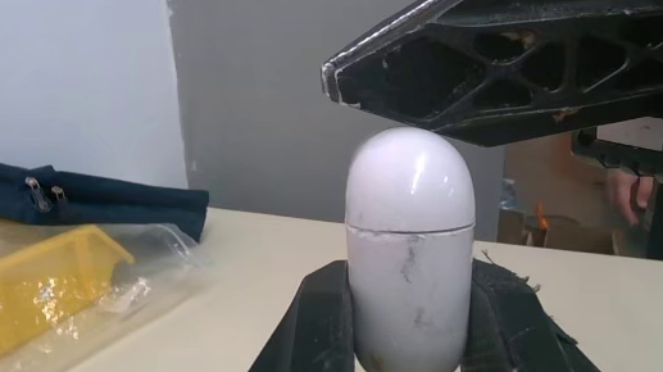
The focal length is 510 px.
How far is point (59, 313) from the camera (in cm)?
41.7
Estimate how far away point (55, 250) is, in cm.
45.2
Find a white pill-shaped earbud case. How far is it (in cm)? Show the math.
Position in the image: (408, 252)
Edge pixels: (348, 259), (471, 259)
Size in pixels = 471 - 348 = 123 px
Actual size ≈ 2.0 cm
Depth = focal length × actual size / size in pixels = 510 × 2.0 / 123 = 8.3 cm
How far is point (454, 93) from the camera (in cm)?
9.5
